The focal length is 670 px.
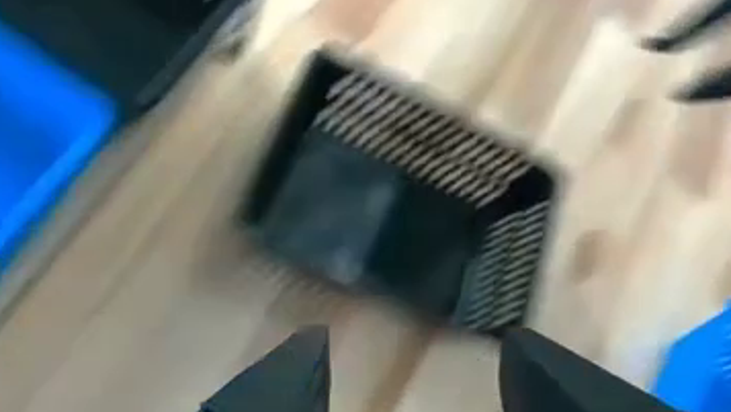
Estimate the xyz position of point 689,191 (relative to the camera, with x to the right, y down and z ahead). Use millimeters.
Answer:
(236, -10, 483)

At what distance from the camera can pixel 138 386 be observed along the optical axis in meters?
0.318

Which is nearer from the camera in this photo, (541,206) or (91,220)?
(91,220)

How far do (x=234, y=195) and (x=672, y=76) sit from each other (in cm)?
36.0

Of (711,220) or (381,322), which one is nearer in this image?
(381,322)

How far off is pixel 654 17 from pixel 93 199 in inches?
17.61

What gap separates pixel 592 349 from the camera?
1.339 ft

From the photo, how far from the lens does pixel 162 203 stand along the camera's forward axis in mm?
354

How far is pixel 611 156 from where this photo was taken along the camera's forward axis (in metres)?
0.470

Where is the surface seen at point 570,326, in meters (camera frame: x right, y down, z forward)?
(0.128, 0.076, 0.409)

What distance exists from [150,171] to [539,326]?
0.244m

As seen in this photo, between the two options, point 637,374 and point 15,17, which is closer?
point 15,17

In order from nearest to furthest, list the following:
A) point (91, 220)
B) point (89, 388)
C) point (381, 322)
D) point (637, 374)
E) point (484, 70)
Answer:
point (89, 388) < point (91, 220) < point (381, 322) < point (637, 374) < point (484, 70)

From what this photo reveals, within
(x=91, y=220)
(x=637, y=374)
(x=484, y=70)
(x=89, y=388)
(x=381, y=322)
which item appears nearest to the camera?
(x=89, y=388)

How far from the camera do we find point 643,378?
16.27 inches

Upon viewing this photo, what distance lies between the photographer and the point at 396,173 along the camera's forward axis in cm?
40.7

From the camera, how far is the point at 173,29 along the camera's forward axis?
0.364 meters

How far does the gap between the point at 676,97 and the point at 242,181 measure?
34.7 cm

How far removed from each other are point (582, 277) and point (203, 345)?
0.241 meters

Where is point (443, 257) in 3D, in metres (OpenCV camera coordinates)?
(0.047, 0.031, 0.397)

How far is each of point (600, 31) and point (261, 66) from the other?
10.65 inches

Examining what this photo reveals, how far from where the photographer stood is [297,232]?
1.222 ft

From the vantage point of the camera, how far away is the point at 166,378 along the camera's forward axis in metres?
0.323
